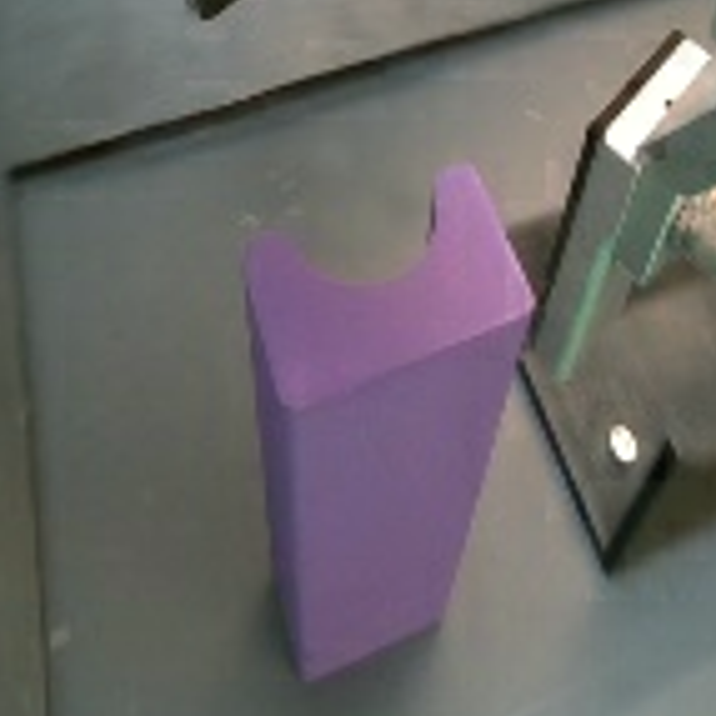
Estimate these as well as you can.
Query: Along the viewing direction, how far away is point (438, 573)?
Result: Roughly 26.4 centimeters.
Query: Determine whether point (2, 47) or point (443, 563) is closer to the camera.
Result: It's point (443, 563).
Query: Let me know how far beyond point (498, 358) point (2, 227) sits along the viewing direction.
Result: I'd say 17.0 centimeters.
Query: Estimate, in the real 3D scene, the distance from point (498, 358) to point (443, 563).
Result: Close to 9.3 centimeters.
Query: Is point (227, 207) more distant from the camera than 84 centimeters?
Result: no
